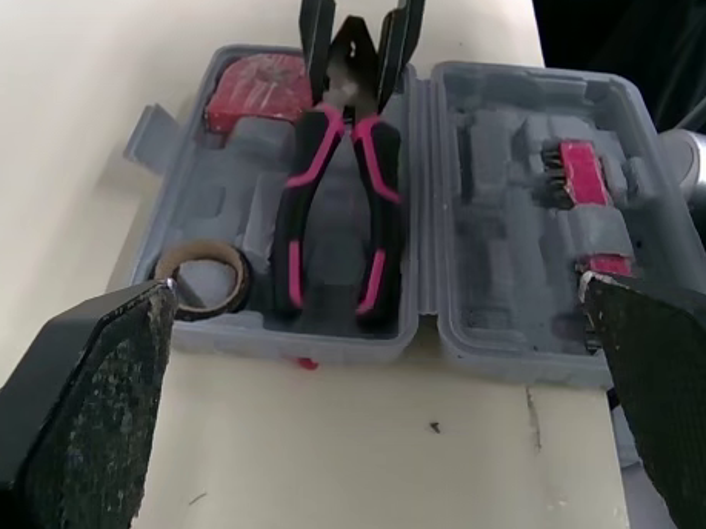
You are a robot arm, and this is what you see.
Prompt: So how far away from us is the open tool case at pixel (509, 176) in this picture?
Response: It's about 29.3 centimeters away.

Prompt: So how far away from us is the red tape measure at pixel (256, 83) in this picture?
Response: It's about 32.0 centimeters away.

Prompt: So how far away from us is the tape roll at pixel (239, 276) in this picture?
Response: It's about 24.7 centimeters away.

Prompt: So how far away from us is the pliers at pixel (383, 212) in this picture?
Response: It's about 25.4 centimeters away.

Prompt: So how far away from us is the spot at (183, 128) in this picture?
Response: It's about 29.8 centimeters away.

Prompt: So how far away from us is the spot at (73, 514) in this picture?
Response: It's about 6.4 centimeters away.

